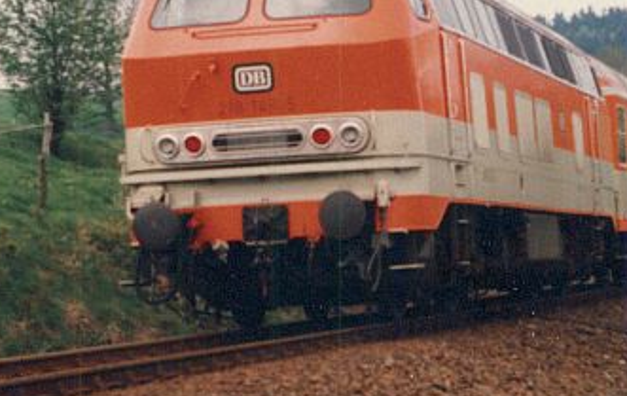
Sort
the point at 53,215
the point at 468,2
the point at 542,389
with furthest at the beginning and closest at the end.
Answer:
the point at 53,215 > the point at 468,2 > the point at 542,389

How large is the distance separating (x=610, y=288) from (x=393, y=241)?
13120 millimetres

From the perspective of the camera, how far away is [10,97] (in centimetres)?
3368

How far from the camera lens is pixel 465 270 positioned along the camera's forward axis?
49.5ft

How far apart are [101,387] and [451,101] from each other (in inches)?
192

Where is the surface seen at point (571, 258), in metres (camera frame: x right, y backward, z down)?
(3.64, -20.43, 0.86)

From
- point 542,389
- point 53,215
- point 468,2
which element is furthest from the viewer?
point 53,215

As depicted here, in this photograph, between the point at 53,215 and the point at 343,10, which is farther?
the point at 53,215

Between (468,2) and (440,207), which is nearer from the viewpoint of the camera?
(440,207)

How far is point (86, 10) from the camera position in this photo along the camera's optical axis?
32706 millimetres

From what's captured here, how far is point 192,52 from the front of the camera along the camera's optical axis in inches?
532

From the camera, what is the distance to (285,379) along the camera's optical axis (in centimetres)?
1090

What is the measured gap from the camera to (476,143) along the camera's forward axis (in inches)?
590

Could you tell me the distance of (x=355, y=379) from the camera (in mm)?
11265

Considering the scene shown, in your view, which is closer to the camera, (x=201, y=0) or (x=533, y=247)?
(x=201, y=0)

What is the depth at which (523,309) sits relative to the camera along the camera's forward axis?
61.5 ft

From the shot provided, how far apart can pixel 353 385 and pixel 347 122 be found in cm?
298

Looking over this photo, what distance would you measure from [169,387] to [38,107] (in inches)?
910

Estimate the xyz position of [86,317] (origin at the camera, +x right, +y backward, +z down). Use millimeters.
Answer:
(-2928, -18536, 1536)

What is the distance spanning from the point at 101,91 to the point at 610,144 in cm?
1493

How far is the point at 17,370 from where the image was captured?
506 inches

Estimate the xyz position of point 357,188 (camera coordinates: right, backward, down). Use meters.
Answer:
(0.40, -13.12, -0.09)

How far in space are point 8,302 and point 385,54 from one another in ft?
23.0
